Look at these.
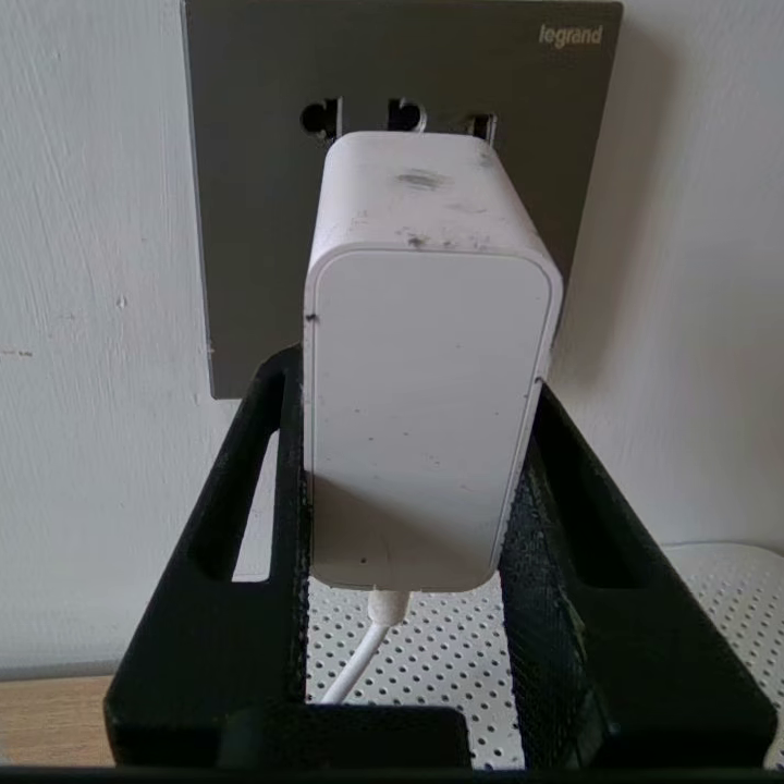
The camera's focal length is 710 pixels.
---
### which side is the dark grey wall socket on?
left

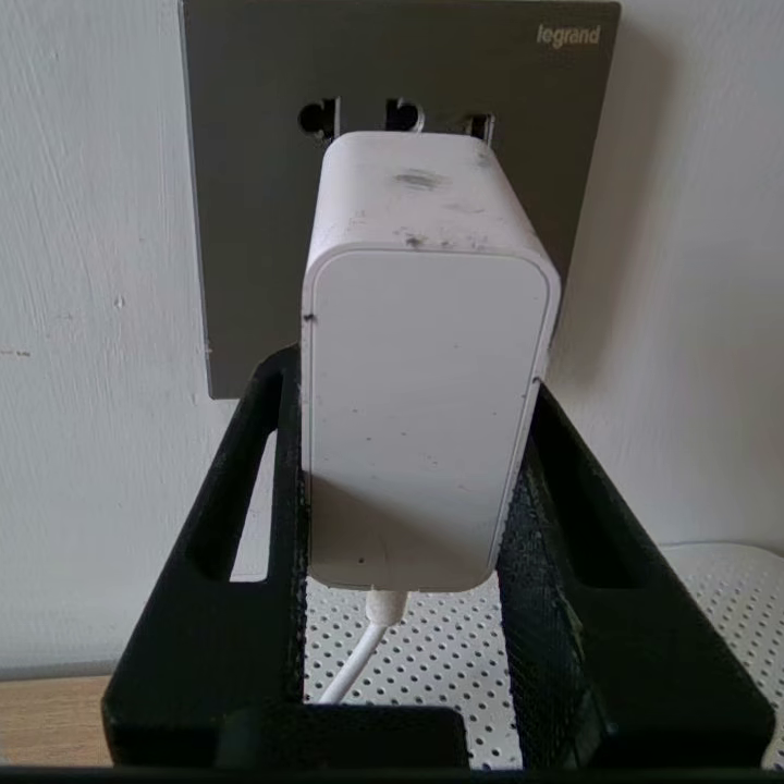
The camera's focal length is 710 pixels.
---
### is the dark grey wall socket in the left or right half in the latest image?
left

